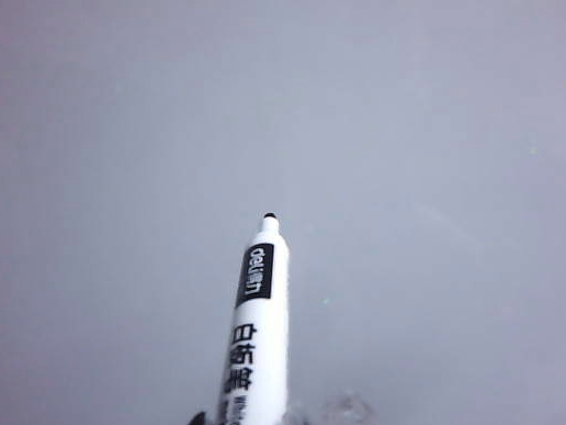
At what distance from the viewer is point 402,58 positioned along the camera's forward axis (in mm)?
349

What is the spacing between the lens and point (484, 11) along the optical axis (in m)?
0.352

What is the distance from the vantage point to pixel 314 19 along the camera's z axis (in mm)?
358

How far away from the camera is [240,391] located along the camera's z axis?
0.102m

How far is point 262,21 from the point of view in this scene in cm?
36.0

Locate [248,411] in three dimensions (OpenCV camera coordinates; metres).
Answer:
(-0.007, 0.040, 0.099)

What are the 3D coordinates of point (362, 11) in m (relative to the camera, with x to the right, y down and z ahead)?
(0.056, -0.142, 0.358)

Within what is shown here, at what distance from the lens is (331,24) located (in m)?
0.357

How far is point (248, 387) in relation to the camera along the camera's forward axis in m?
0.103

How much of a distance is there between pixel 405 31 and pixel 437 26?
2.2 centimetres

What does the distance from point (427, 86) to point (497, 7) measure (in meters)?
0.079

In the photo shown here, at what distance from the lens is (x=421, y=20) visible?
1.158ft

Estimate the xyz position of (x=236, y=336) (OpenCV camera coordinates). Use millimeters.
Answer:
(-11, 29, 116)

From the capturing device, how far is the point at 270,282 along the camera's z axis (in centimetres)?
13.1
